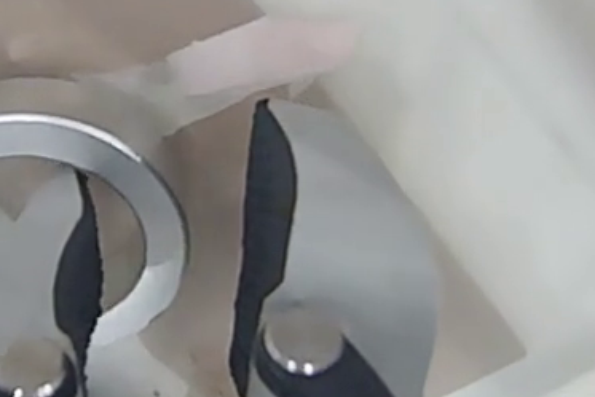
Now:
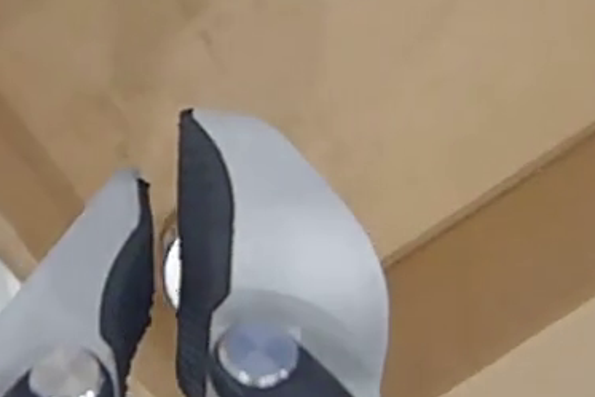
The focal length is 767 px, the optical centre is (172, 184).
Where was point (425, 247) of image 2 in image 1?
out of view
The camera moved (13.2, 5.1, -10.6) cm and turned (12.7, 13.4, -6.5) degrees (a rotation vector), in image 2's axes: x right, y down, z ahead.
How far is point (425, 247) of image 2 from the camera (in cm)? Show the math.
Match in image 1: out of view, so can't triangulate
Depth ≈ 29.5 cm
